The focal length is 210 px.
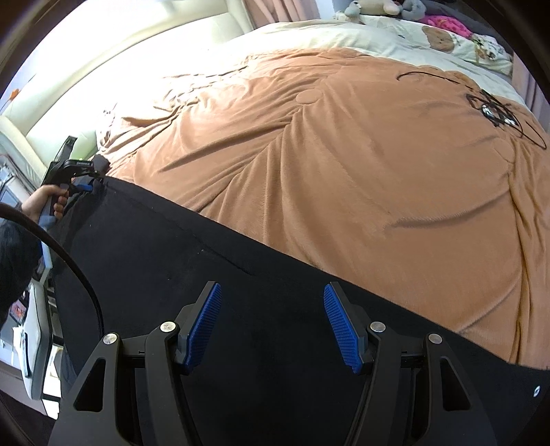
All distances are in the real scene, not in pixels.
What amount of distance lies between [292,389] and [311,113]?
385 millimetres

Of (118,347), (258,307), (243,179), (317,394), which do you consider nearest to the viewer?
(118,347)

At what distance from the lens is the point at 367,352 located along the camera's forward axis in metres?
0.07

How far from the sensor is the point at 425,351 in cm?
6.0

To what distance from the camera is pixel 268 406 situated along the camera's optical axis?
5.61 inches

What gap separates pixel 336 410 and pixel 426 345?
0.390 feet

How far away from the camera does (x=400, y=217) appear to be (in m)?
0.20

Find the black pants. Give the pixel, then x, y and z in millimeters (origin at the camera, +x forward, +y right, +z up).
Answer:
(213, 274), at (232, -64, -45)

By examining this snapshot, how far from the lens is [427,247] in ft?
0.57

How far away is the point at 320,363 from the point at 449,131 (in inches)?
14.19

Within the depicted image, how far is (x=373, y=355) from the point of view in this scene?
0.214ft

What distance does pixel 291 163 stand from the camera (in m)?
0.28

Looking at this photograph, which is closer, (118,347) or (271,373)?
(118,347)

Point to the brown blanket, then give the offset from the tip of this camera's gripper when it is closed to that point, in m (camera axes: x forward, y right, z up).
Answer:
[344,165], offset (0.122, 0.087, 0.121)

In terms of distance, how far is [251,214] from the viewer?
0.833 ft

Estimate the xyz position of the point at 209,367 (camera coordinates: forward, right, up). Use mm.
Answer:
(174, -60, -126)

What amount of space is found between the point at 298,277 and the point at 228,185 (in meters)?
0.17

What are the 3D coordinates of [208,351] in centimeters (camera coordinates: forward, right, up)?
(18.4, -6.1, -11.3)

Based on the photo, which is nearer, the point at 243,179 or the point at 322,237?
the point at 322,237

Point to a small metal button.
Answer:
[537, 390]
